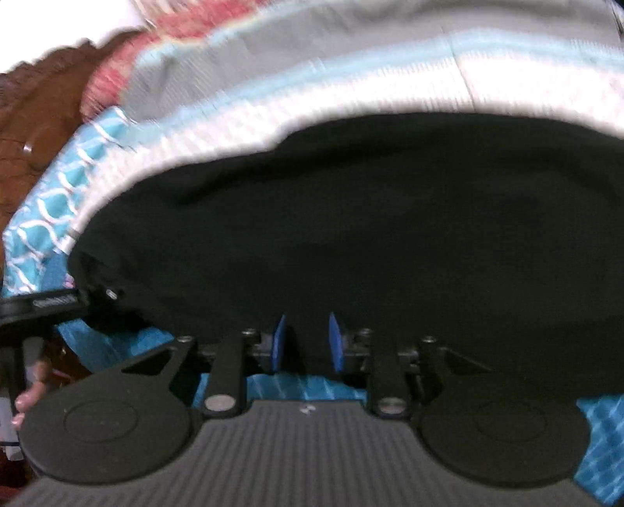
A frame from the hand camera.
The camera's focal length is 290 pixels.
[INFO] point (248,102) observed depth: 16.3 inches
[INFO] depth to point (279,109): 13.5 inches
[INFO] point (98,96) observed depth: 23.7 inches
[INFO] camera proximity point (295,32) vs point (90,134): point (295,32)
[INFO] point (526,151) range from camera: 5.1 inches
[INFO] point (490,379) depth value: 2.3 inches
